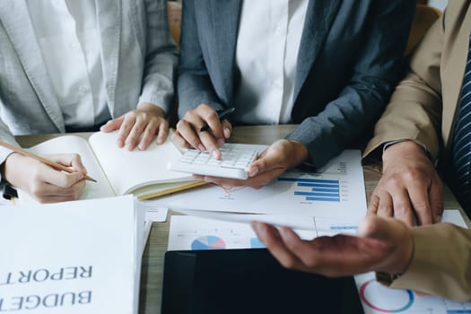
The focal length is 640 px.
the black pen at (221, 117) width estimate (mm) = 10
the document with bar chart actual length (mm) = 274
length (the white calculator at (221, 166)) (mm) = 132
